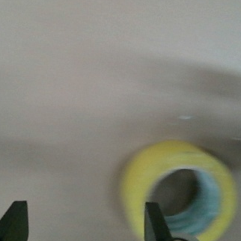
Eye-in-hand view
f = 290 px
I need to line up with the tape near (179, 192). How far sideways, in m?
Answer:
My estimate is 0.095 meters right.
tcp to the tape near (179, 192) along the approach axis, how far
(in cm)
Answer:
Approximately 15.9 centimeters.
